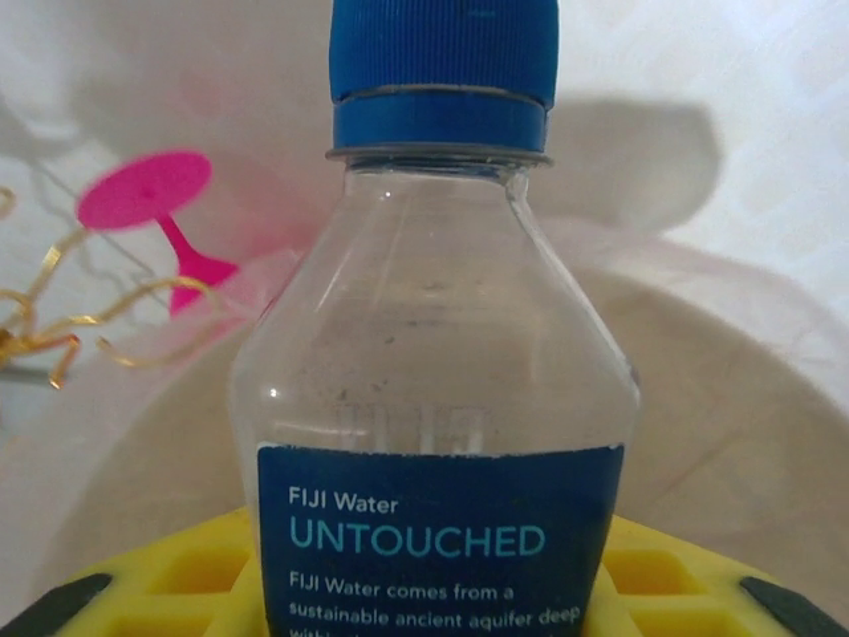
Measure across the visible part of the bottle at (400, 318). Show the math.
True size ~ 4.6 cm
Opposite edges: (261, 318), (598, 318)
Apparent size = 598 - 261 = 337 px
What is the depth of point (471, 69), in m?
0.060
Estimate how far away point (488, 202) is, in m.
0.070
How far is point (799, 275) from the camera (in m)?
0.325
